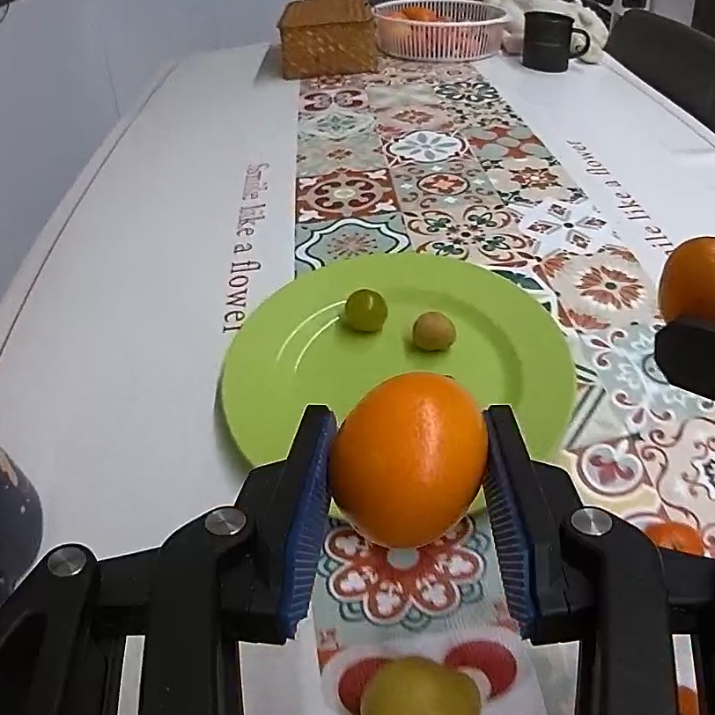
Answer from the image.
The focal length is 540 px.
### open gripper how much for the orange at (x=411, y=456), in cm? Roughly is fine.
3 centimeters

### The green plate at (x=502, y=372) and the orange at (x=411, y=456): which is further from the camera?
The green plate

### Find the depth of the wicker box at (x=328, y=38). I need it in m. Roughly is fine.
0.79 meters

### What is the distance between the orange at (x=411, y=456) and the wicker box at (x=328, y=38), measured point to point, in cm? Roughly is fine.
82 centimeters

